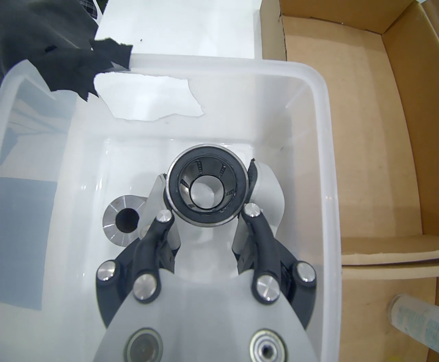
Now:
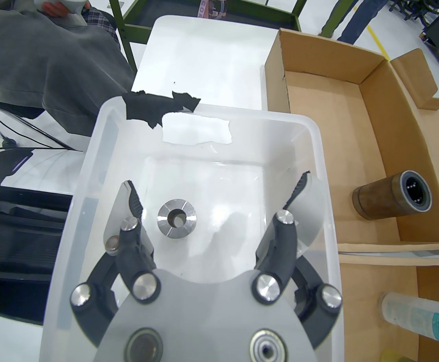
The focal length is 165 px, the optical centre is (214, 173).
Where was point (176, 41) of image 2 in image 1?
out of view
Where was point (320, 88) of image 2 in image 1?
[333, 38]
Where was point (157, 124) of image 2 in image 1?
[90, 94]
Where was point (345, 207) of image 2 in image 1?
[359, 194]
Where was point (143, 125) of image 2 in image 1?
[77, 98]
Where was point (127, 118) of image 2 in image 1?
[51, 89]
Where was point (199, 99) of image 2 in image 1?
[130, 46]
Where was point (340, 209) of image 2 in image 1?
[351, 196]
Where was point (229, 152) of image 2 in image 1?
[205, 127]
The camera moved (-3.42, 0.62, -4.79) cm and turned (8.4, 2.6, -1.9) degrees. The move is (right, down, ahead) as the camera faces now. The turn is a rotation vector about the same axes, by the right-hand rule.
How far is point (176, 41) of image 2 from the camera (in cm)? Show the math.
Match in image 1: out of view, so can't triangulate
Depth by eye ≈ 31.5 cm
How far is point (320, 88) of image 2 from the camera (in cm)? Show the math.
Match in image 1: (333, 38)
Lens distortion: too large to triangulate
Depth by eye ≈ 29.9 cm
